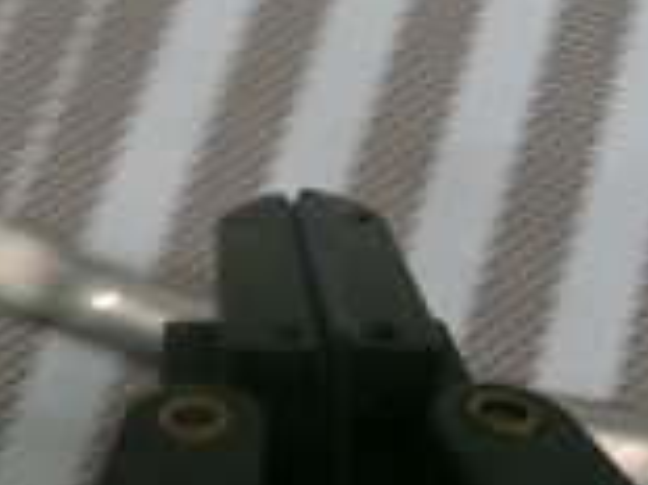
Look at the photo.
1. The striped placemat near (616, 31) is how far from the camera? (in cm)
~15.0 cm
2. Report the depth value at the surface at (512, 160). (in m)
~0.143 m
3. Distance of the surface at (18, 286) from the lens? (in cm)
~12.9 cm
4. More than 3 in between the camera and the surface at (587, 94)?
yes
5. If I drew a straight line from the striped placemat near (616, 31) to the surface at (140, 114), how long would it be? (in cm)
~7.7 cm
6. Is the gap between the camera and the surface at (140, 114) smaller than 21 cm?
yes
